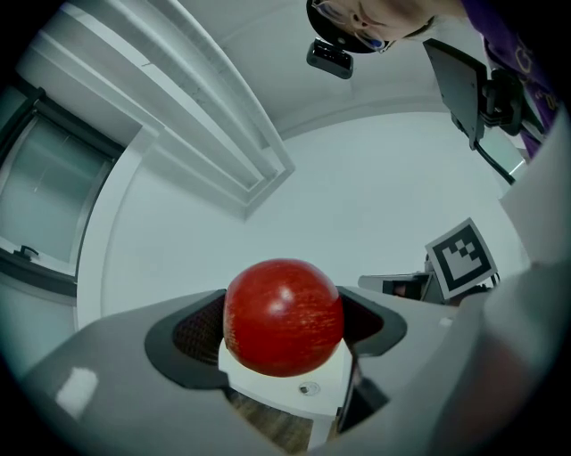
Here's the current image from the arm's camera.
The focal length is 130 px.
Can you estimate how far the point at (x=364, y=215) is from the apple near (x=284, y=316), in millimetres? 932 millimetres
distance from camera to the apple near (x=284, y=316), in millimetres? 65 millimetres
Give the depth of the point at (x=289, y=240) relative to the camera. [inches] 39.7 inches
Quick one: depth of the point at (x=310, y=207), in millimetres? 1021 millimetres
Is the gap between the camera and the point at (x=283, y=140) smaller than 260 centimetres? yes
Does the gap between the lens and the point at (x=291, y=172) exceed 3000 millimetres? no
